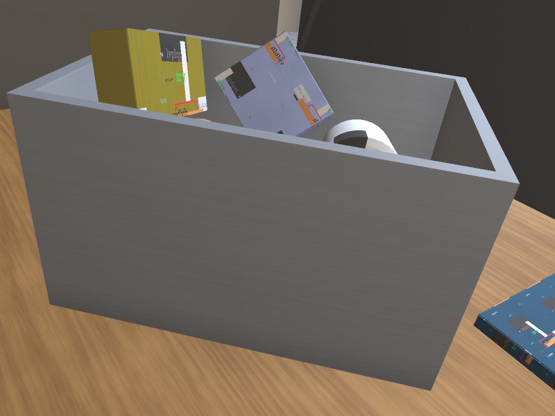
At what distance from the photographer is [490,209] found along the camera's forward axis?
1.103 feet

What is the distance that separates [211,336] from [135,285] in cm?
8.7

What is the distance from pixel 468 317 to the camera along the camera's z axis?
528 mm

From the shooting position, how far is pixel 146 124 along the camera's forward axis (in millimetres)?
354

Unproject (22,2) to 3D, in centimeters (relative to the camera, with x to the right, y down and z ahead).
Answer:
(-43.1, -34.8, 80.5)

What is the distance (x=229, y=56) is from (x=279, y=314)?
0.32 m

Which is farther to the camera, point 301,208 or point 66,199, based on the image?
point 66,199

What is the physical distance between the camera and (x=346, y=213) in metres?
0.36

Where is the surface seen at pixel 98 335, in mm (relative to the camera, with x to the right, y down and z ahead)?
(-170, 122, 453)

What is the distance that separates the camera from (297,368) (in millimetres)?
445

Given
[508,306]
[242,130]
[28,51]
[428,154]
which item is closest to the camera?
[242,130]

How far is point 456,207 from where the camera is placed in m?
0.34

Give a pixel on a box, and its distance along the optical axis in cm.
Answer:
(148, 71), 43.5 cm

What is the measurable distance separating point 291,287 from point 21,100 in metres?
0.26

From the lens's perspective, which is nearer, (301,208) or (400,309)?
(301,208)

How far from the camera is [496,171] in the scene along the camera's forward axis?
0.34 m

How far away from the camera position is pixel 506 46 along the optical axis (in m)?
0.82

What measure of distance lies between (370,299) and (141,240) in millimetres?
203
